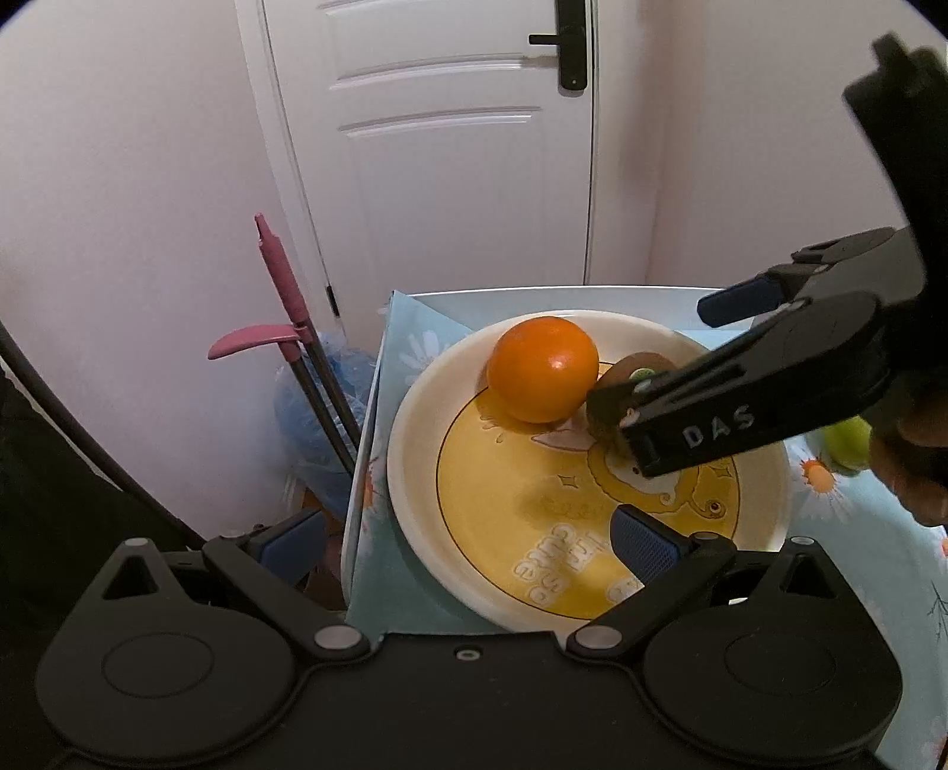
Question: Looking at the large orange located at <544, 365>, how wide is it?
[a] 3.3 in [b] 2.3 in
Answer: b

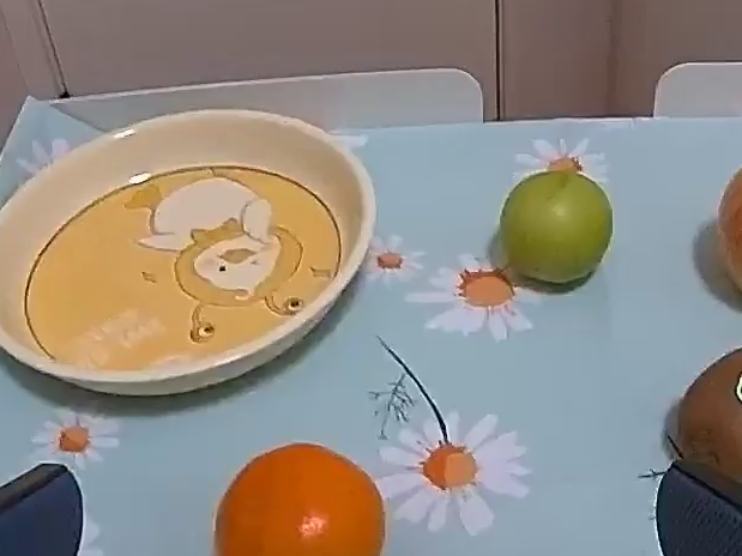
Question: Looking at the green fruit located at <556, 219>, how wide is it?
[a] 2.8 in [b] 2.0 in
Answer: b

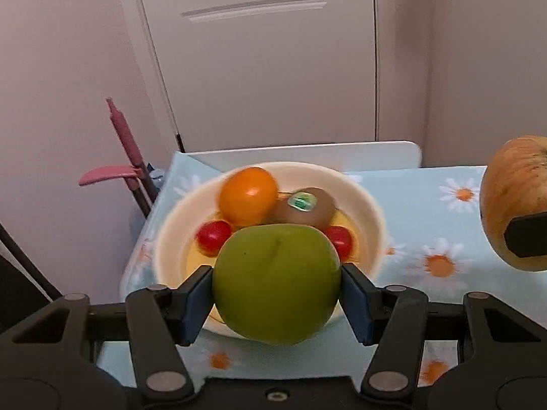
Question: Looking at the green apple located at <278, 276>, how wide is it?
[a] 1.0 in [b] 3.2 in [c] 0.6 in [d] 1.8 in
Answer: d

